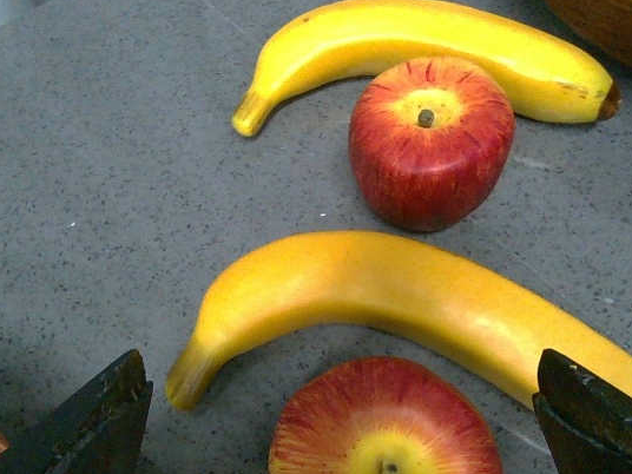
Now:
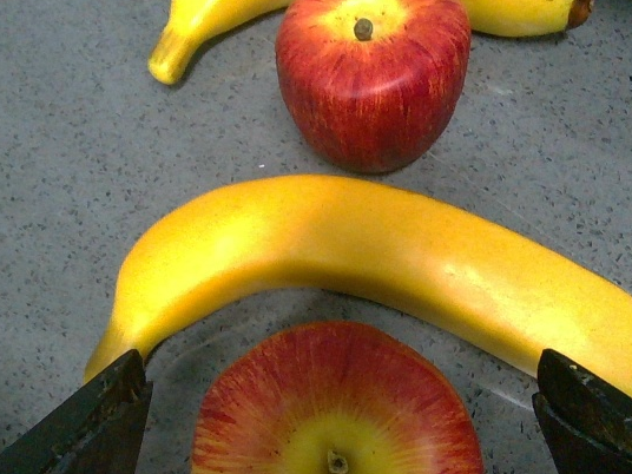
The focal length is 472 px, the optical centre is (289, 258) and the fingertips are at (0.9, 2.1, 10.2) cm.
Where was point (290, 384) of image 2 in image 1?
[357, 403]
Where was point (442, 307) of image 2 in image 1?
[475, 353]
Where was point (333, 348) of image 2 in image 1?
[392, 378]
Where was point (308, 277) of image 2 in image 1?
[361, 317]
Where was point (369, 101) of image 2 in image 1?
[427, 179]
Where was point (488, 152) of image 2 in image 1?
[521, 221]
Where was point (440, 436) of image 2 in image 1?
[473, 455]
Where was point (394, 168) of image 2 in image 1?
[438, 228]
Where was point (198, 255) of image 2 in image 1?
[273, 290]
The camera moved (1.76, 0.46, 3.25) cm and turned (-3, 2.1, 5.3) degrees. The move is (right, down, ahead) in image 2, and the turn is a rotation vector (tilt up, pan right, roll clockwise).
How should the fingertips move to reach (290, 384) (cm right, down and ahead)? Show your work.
Same point in image 1: (357, 403)
Lens distortion: small
Without the rotation = (357, 403) rotated by (3, -2.1, -5.3) degrees = (350, 370)
Shift in x = 350 - 290 = 60 px
Pixels from centre = 350 - 289 = 61 px
Depth = (focal length * move right - pixels from centre * move ahead) / shift = (472 * 1.76 - 61 * 3.25) / 60 = (830.72 - 198.25) / 60 = 632.47 / 60 = 10.5 cm
Right of the camera = (x - centre x) * depth / focal length = (290 - 289) * 10.5 / 472 = 0.0 cm
Down from the camera = (y - centre y) * depth / focal length = (384 - 258) * 10.5 / 472 = 2.8 cm
Offset = (right, down, depth) - fingertips = (0.0, 2.8, 10.5) - (0.9, 2.1, 10.2) = (-0.9, 0.7, 0.3) cm
Between the fingers? yes
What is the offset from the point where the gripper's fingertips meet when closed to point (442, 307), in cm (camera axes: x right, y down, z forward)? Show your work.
Same point in image 1: (475, 353)
Lens distortion: small
Without the rotation = (475, 353) rotated by (3, -2.1, -5.3) degrees = (461, 310)
Shift in x = 461 - 442 = 19 px
Pixels from centre = 461 - 289 = 172 px
Depth = (focal length * move right - pixels from centre * move ahead) / shift = (472 * 1.76 - 172 * 3.25) / 19 = (830.72 - 559) / 19 = 271.72 / 19 = 14.3 cm
Right of the camera = (x - centre x) * depth / focal length = (442 - 289) * 14.3 / 472 = 4.6 cm
Down from the camera = (y - centre y) * depth / focal length = (307 - 258) * 14.3 / 472 = 1.5 cm
Offset = (right, down, depth) - fingertips = (4.6, 1.5, 14.3) - (0.9, 2.1, 10.2) = (3.7, -0.6, 4.1) cm
Between the fingers? no
